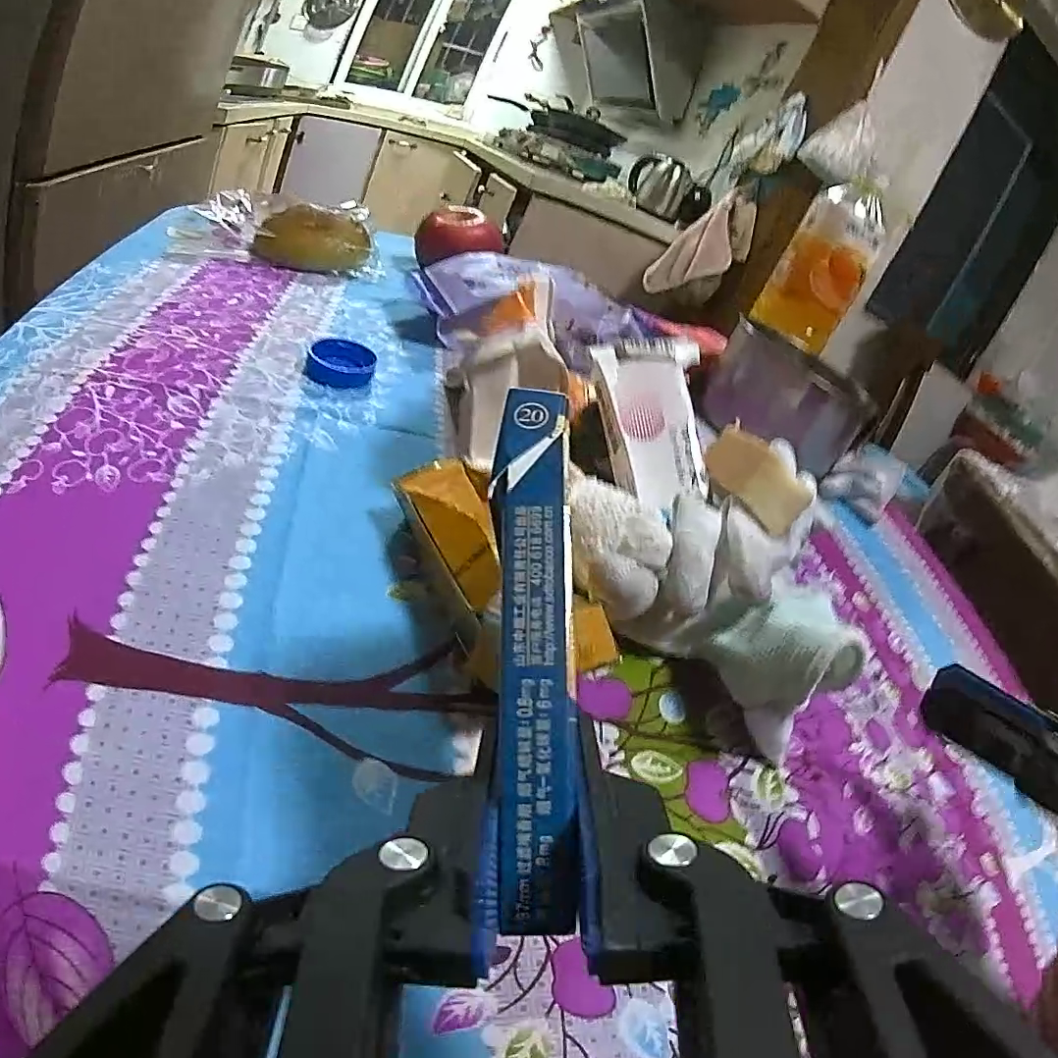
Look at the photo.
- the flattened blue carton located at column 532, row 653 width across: 0.5 in
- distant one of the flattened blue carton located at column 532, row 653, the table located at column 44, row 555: the table
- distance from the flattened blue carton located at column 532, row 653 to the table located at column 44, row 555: 7.1 in
